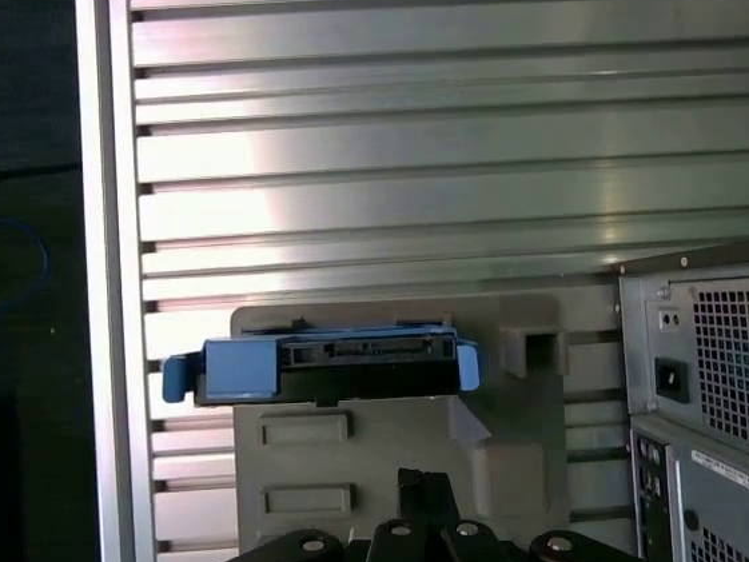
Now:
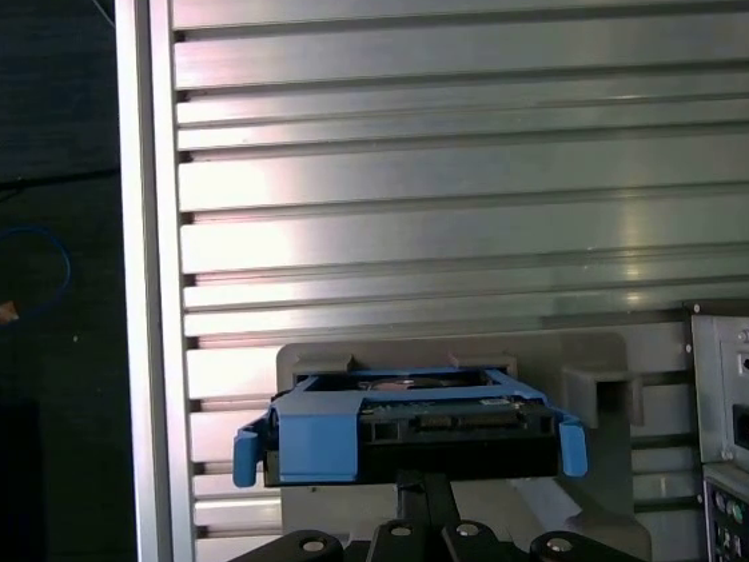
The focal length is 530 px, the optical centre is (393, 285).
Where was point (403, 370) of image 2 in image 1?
[347, 328]
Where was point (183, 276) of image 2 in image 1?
[142, 244]
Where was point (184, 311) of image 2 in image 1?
[143, 277]
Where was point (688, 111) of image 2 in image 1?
[617, 88]
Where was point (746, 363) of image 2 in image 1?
[665, 318]
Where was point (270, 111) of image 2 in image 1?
[228, 87]
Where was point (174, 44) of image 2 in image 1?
[132, 24]
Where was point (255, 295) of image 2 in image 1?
[210, 261]
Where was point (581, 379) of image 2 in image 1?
[512, 334]
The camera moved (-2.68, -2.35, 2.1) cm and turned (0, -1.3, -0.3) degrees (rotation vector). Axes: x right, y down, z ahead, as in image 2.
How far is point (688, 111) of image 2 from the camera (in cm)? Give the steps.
In image 1: (617, 88)
Lens distortion: small
Corrected for the turn = (617, 88) rotated by (0, 1.3, 0.3) degrees = (632, 87)
Disparity in x = 632 - 688 = -56 px
Pixels from centre = 632 - 393 = 239 px
Depth = (focal length * move right - pixels from centre * move ahead) / disparity = (530 * (-2.68) - 239 * 2.1) / (-56) = (-1420.4 - 501.9) / (-56) = -1922.3 / (-56) = 34.3 cm
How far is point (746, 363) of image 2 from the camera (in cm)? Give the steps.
In image 1: (665, 318)
Lens distortion: small
Corrected for the turn = (665, 318) rotated by (0, 1.3, 0.3) degrees = (680, 320)
Disparity in x = 680 - 746 = -66 px
Pixels from centre = 680 - 393 = 287 px
Depth = (focal length * move right - pixels from centre * move ahead) / disparity = (530 * (-2.68) - 287 * 2.1) / (-66) = (-1420.4 - 602.7) / (-66) = -2023.1 / (-66) = 30.7 cm
